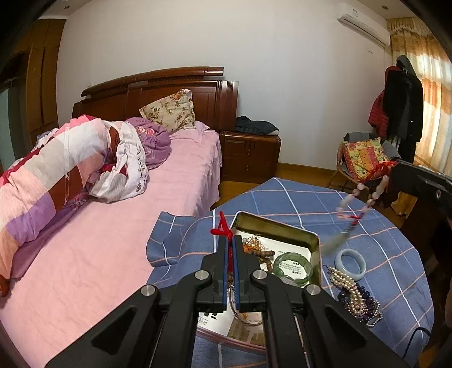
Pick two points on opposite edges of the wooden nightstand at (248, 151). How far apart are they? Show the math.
Actual size: about 44.2 cm
Edge pixels: (246, 182), (250, 134)
Size in the image = sqrt((250 - 246)^2 + (182 - 134)^2) = 48 px
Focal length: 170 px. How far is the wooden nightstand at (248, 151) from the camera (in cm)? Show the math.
Distance from the camera = focal length * actual size / size in the image = 170 * 44.2 / 48 = 156.5 cm
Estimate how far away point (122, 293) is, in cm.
30.5
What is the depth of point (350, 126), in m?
1.624
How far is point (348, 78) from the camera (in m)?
1.299
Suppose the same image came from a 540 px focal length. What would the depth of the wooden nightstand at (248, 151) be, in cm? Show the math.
Distance from the camera = focal length * actual size / size in the image = 540 * 44.2 / 48 = 497.2 cm
